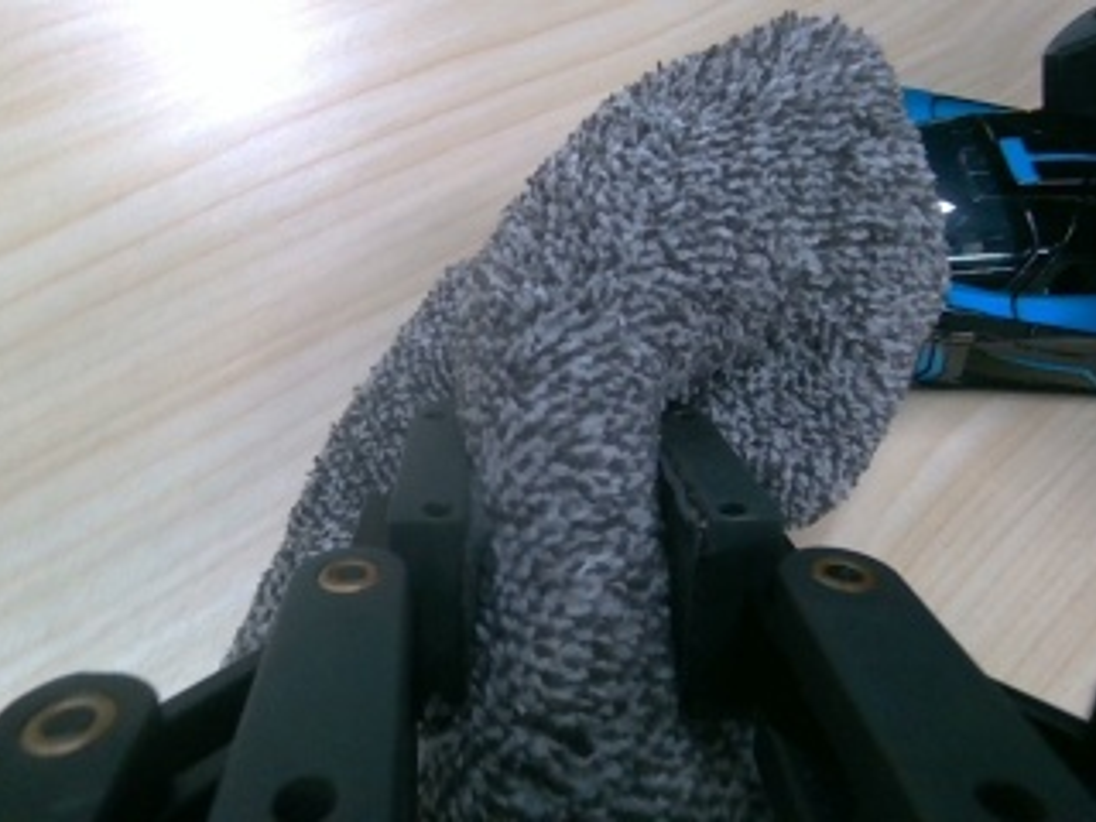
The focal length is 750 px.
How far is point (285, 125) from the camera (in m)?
0.167
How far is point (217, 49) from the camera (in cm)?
17.5
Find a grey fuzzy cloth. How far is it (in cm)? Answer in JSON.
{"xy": [707, 268], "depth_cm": 8.4}
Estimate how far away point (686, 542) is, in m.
0.071
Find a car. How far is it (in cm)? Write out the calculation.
Pixel: (1070, 186)
Edge pixels: (1056, 107), (1056, 388)
Size in pixels = 388 − 107 = 281 px
Real size ≈ 5.7 cm
Distance = focal length × real size ÷ size in pixels = 750 × 5.7 ÷ 281 = 15.2 cm
